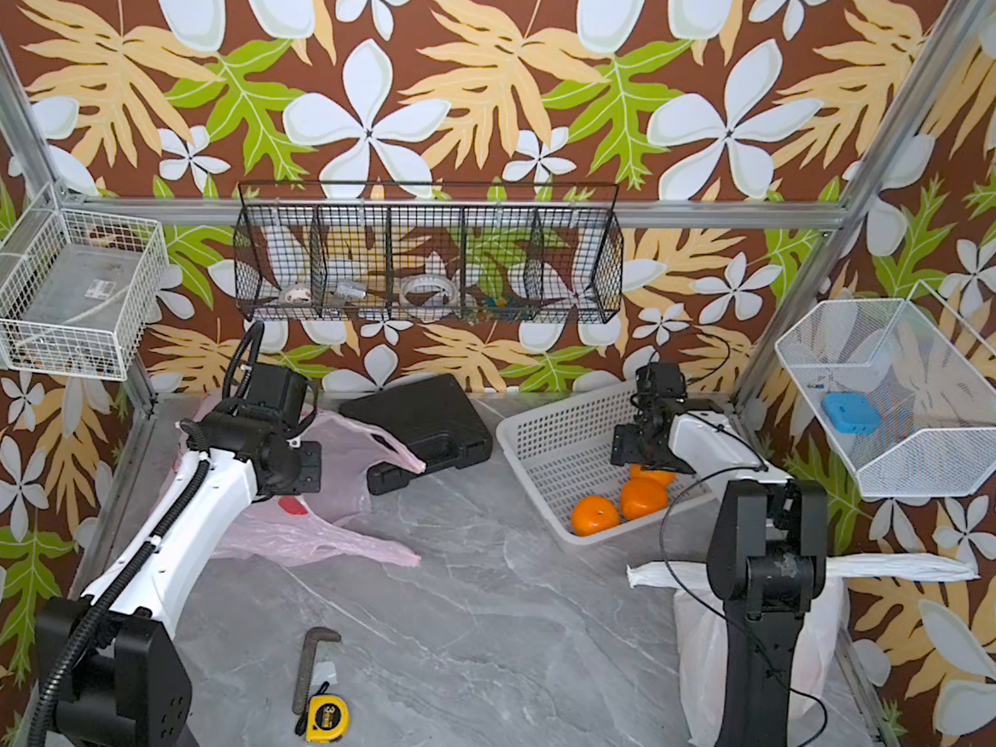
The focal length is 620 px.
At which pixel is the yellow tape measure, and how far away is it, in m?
(328, 720), 0.823 m
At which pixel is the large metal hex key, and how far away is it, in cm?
(313, 636), 91.5 cm
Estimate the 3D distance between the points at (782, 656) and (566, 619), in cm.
34.1
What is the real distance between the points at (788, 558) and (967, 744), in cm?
40.1
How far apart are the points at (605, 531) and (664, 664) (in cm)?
20.5
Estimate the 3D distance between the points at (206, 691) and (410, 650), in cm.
29.2
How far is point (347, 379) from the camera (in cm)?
123.7
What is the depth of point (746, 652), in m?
0.641
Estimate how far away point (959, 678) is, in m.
0.762
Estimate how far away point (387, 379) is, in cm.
124.8
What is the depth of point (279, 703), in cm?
86.6
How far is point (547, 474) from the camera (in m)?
1.101
